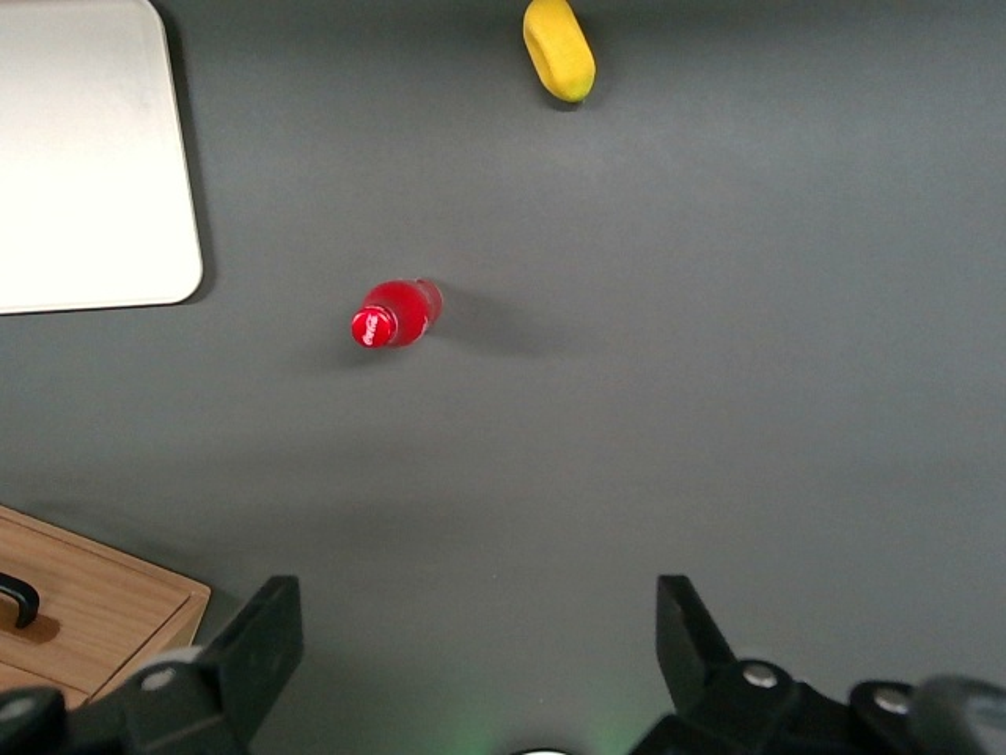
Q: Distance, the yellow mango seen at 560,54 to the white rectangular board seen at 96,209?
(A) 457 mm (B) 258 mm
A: A
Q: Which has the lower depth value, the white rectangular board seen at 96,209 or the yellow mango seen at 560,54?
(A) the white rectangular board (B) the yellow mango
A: B
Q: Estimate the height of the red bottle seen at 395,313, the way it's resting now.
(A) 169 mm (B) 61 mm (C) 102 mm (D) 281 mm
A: A
